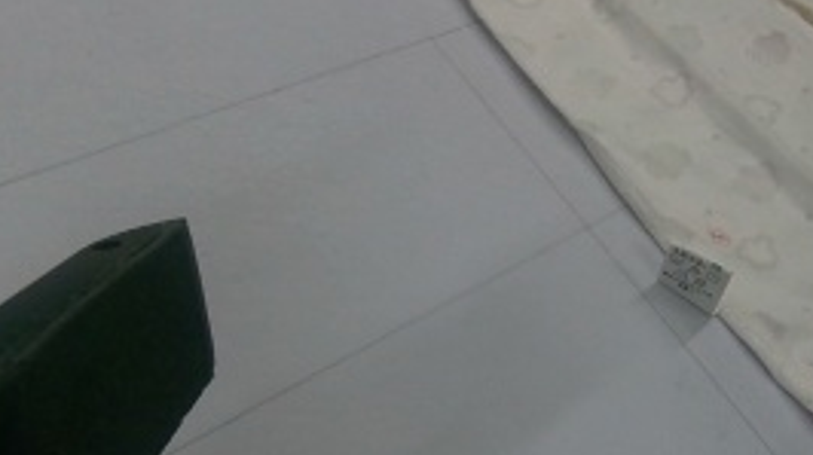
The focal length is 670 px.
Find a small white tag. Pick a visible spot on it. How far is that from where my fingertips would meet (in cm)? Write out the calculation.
Where the fingertips would meet: at (500, 279), depth ≈ 10.8 cm
Small white tag: at (692, 276), depth ≈ 19.6 cm
Ahead = object depth − fingertip depth = 19.6 − 10.8 = 8.8 cm
Right of the fingertips ≈ 6.1 cm
Down from the fingertips ≈ -0.5 cm
Total distance = √(ahead² + right² + down²) = √(8.8² + 6.1² + (-0.5)²) = 10.7 cm
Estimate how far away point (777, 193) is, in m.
0.230
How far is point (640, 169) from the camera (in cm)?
22.5
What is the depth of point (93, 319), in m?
0.067
